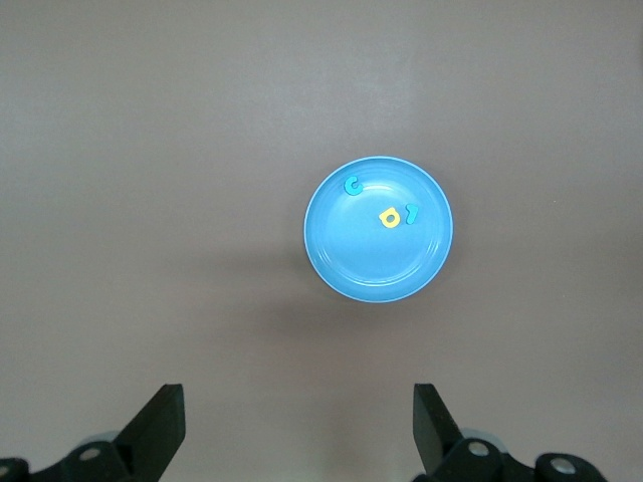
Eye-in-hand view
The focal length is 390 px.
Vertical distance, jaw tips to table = 0.386 m.
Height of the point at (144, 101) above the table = 0.000 m.
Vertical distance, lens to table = 0.534 m.
